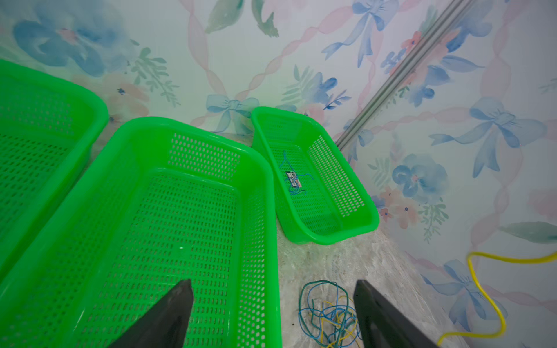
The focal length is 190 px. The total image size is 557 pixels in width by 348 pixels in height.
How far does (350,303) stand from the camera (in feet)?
1.339

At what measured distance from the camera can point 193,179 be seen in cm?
41.4

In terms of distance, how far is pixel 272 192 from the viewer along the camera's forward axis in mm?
363

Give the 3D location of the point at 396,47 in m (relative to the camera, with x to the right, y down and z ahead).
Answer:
(0.361, -0.359, 0.578)

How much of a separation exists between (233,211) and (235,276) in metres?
0.119

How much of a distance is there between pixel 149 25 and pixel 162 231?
338 mm

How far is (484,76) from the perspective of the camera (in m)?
0.494

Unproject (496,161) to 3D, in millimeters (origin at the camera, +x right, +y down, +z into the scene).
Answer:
(545, -36, 478)

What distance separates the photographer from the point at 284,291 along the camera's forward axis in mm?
363

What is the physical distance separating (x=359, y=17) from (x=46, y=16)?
59.0 cm

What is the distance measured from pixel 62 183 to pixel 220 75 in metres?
0.344

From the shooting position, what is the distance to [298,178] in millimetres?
575

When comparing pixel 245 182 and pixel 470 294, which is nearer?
pixel 245 182

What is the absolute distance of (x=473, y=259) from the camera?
0.512 m

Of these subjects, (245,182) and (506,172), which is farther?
(506,172)

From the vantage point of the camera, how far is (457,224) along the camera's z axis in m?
0.537

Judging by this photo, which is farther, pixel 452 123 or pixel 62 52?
pixel 452 123
